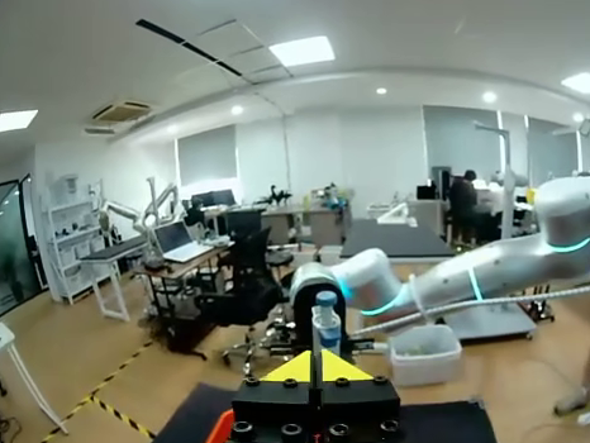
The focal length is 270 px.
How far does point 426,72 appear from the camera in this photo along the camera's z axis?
109.81 inches

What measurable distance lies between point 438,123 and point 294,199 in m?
3.166

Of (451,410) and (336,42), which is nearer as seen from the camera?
(451,410)

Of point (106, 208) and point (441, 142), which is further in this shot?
point (441, 142)

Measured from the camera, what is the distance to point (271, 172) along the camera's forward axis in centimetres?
527.2

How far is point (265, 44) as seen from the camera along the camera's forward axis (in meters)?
2.286

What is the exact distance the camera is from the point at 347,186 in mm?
4832

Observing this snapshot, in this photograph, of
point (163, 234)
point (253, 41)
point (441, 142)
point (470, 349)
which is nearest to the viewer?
point (470, 349)

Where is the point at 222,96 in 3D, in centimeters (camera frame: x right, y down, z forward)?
(-106.8, -182.6, 351.5)

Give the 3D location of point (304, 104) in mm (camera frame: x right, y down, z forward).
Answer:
(139, -2088, 4459)

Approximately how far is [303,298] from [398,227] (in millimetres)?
2030

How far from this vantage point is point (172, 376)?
1555 mm

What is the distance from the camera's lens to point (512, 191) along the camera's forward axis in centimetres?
151.3

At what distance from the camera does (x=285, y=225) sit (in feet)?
12.645

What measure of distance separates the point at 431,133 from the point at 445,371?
4427mm

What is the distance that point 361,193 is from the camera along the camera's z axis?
4.795m

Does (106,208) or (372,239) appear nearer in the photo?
(372,239)

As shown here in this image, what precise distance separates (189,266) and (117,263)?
335.9cm

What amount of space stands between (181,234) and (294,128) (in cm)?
349.5

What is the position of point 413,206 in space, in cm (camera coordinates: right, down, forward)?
(188.9, -26.6, 402.8)

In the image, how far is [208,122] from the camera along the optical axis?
474.0 centimetres

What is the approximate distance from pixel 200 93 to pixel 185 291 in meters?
2.740

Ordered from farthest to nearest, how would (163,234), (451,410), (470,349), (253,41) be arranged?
(253,41), (163,234), (470,349), (451,410)
